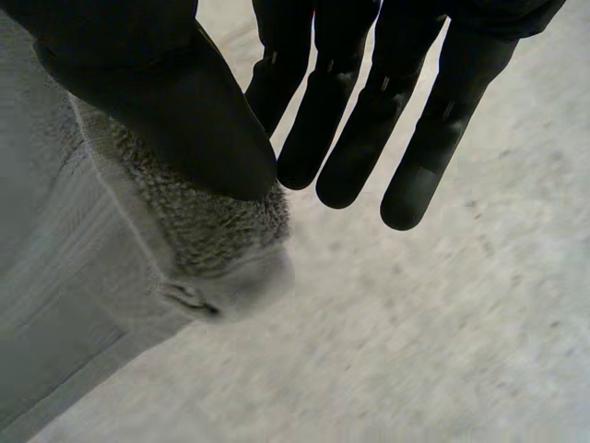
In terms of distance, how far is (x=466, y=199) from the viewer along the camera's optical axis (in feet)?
2.07

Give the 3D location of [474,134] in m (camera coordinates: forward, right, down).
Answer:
(0.664, 0.335, -0.155)

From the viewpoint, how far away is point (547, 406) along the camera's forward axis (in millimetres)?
580

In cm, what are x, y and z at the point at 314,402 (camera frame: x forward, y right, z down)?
(51.0, 3.2, 26.0)

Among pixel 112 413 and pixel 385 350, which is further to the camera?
pixel 385 350

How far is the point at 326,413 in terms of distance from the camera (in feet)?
1.67

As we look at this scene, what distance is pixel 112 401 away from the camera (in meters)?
0.46

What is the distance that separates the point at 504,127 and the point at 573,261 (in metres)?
0.27

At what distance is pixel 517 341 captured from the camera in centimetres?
59.4

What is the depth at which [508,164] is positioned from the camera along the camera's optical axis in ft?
2.19

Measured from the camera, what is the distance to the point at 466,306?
0.59 m

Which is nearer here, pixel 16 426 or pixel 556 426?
pixel 16 426

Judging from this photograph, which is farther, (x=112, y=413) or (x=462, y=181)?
(x=462, y=181)

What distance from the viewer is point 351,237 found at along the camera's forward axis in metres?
0.57

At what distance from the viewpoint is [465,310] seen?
586 millimetres

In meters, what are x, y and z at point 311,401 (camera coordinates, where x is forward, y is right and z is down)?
(0.510, 0.027, 0.257)

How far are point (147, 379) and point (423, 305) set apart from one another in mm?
416

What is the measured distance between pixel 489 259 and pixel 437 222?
11.3cm

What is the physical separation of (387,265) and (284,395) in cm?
24.7

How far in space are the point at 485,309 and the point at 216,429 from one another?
1.488ft

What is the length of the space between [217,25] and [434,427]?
72.0 centimetres
